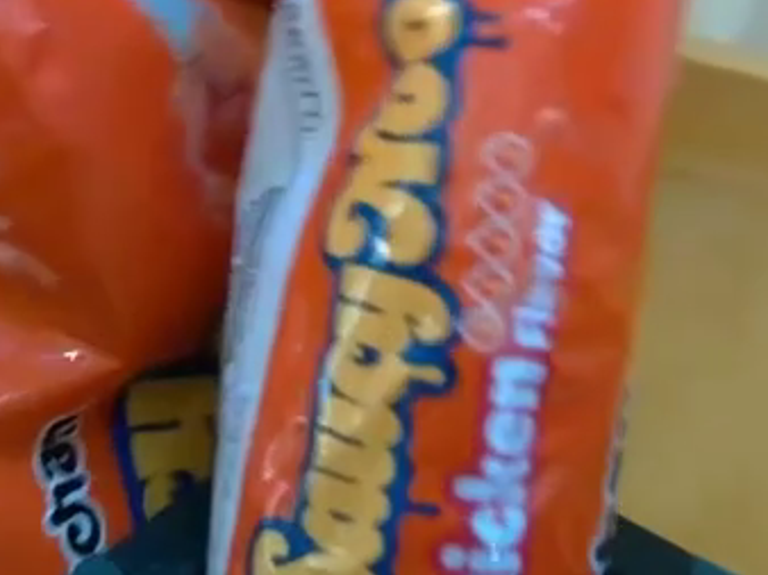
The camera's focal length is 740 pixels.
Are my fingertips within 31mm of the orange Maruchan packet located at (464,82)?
no

